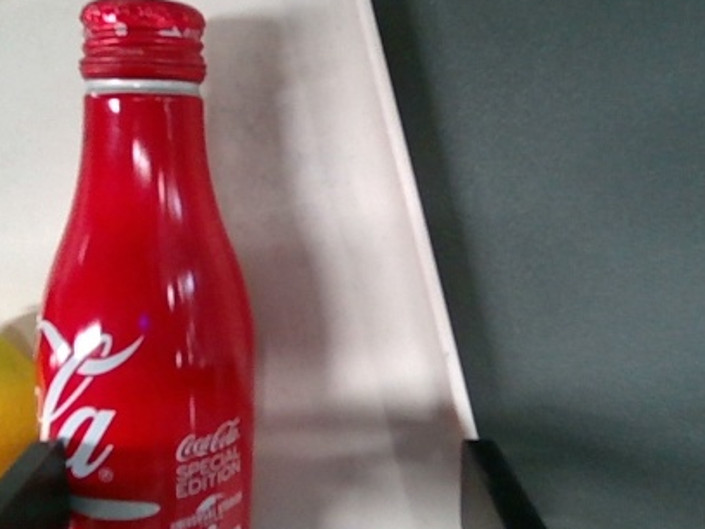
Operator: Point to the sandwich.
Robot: Not in this picture.
Operator: How far is the bottle at x=147, y=327 from where the picture was taken?
Robot: Approximately 13.5 centimetres.
Operator: How far into the scene is the spot at pixel x=296, y=350, counting from the camera?
Robot: Approximately 17.9 centimetres.
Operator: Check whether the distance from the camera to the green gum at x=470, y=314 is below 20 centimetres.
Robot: Not visible.
